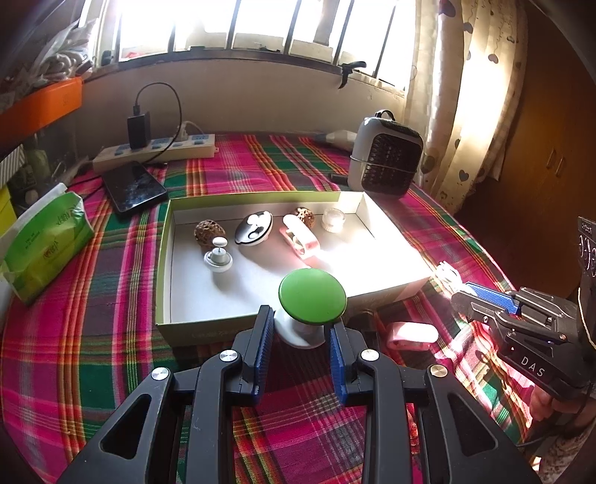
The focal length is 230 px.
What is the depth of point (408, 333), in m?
0.167
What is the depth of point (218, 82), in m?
0.400
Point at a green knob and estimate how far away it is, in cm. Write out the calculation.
Location: (312, 296)
Opposite edges: (278, 292), (347, 301)
Apparent span = sqrt((347 - 278)^2 + (301 - 292)^2) = 70 px
Actual span ≈ 3.3 cm
Distance = focal length * actual span / apparent span = 230 * 3.3 / 70 = 10.8 cm
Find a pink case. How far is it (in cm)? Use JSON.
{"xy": [412, 334], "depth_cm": 16.6}
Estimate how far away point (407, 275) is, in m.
0.230
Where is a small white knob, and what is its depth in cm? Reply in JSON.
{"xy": [218, 257], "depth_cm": 19.0}
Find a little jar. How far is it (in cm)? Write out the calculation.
Location: (333, 220)
Opposite edges: (328, 232), (337, 208)
Apparent span = sqrt((337 - 328)^2 + (232 - 208)^2) = 26 px
Actual span ≈ 3.2 cm
Distance = focal length * actual span / apparent span = 230 * 3.2 / 26 = 28.3 cm
